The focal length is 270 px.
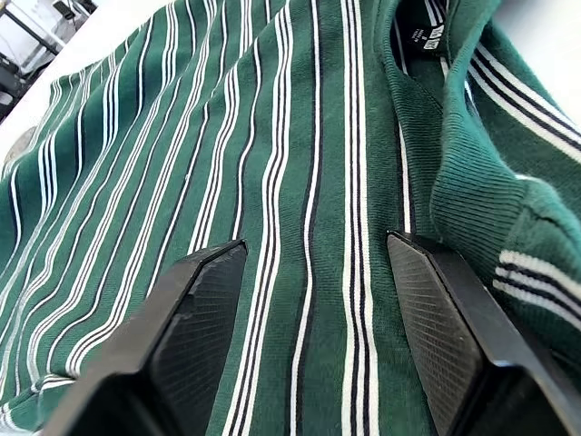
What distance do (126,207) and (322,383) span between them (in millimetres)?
181

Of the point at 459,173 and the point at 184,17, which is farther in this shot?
the point at 184,17

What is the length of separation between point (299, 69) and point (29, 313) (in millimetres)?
252

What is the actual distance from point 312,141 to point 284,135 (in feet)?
0.065

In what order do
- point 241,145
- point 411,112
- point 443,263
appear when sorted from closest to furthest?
point 443,263 → point 411,112 → point 241,145

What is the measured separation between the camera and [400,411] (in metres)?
0.083

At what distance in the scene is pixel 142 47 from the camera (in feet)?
0.899

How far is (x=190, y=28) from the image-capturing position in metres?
0.269

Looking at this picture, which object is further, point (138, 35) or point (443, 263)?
point (138, 35)

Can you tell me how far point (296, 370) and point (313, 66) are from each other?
0.539 ft

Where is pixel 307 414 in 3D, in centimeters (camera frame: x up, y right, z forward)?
(-6.4, 0.3, 9.7)

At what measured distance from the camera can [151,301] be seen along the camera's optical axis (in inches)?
2.41

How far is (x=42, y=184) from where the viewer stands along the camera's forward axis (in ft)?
0.885

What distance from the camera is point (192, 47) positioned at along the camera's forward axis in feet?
0.863

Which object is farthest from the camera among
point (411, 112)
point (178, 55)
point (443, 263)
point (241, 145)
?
point (178, 55)

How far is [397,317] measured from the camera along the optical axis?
0.303 feet

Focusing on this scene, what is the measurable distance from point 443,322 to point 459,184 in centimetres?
3.8

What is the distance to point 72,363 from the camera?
6.03 inches

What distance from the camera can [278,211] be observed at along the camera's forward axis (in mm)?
133

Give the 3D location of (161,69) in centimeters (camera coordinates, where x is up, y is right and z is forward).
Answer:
(15.8, -13.4, 26.6)

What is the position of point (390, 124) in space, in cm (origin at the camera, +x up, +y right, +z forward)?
(4.9, 4.1, 12.5)

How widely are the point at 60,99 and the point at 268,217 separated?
39.9 cm

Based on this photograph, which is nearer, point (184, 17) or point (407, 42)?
point (407, 42)
